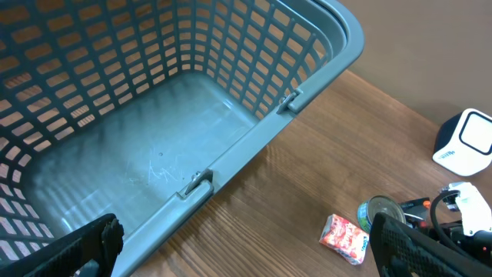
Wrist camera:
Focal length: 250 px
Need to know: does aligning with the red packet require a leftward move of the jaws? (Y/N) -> N
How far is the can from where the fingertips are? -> 0.439 m
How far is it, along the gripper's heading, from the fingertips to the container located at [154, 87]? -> 0.397 m
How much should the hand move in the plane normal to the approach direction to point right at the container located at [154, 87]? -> 0.174 m left, 0.048 m down
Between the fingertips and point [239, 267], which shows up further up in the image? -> the fingertips
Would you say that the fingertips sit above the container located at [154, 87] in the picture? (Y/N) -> N
